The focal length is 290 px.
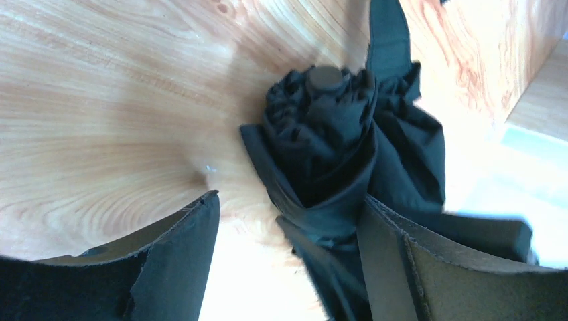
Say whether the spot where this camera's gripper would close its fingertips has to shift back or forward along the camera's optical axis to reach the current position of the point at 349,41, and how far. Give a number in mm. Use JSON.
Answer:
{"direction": "forward", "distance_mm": 25}

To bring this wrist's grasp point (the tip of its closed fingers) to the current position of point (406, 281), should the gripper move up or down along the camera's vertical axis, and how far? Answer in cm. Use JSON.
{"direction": "down", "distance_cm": 1.7}

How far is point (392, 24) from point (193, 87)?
0.110m

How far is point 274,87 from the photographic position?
14.7cm

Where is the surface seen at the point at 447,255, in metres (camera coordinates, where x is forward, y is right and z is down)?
(0.074, 0.041, 0.024)

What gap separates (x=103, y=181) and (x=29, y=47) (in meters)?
0.052

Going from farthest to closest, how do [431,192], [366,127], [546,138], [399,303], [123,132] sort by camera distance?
[546,138], [431,192], [366,127], [123,132], [399,303]

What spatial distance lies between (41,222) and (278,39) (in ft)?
0.412

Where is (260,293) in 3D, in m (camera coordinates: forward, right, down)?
(0.235, -0.023, 0.107)

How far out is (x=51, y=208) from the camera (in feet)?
0.353

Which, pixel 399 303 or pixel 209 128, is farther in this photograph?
pixel 209 128

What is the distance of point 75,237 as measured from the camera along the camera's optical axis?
4.65 inches

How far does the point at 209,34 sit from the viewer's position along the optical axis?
118 millimetres

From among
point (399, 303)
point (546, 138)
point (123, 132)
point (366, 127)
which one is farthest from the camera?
point (546, 138)

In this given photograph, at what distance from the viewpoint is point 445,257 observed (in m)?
0.072

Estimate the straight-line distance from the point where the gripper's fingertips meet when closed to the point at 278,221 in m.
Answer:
0.043

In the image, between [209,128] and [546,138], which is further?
[546,138]

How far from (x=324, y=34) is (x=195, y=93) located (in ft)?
0.263

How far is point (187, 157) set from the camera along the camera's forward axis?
5.39 inches

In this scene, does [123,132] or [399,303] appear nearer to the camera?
[399,303]

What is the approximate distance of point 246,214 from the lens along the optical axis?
18.1 cm

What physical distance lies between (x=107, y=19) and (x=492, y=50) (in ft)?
1.331

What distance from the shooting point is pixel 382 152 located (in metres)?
0.143

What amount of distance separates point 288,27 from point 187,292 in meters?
0.125

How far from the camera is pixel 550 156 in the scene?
0.509 meters

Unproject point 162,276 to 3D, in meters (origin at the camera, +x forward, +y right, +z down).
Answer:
(0.081, -0.036, 0.032)

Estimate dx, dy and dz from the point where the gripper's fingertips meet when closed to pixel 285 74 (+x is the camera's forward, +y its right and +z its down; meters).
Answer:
(0.004, -0.001, -0.065)
